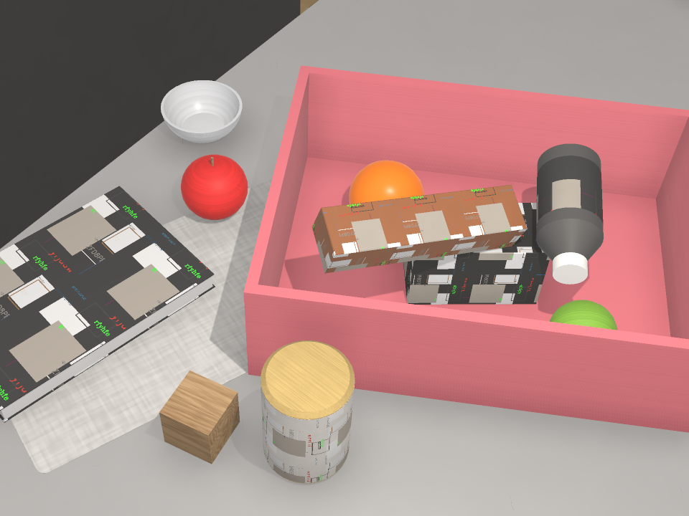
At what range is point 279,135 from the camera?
111.8 centimetres

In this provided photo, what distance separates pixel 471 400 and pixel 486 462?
0.060 meters

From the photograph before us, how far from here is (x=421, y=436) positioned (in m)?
0.872

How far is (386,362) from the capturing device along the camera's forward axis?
86.5 centimetres

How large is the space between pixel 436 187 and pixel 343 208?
24.9 cm

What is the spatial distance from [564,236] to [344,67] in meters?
0.441

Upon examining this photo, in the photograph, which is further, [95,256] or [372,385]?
[95,256]

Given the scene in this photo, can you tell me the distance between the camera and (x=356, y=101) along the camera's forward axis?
3.360ft

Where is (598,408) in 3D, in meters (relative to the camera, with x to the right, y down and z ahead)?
(0.224, 0.133, 0.876)

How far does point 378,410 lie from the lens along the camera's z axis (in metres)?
0.887

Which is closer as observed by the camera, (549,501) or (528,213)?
(549,501)

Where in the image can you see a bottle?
(569, 209)

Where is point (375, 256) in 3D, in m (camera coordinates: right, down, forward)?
(0.026, -0.002, 0.849)

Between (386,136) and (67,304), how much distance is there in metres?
0.372

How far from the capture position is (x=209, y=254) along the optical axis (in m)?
0.998

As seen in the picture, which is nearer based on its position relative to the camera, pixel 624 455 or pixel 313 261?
pixel 624 455

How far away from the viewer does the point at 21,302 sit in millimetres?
924

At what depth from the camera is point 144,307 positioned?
0.926 m

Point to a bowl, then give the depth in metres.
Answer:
(202, 110), 1.131 metres
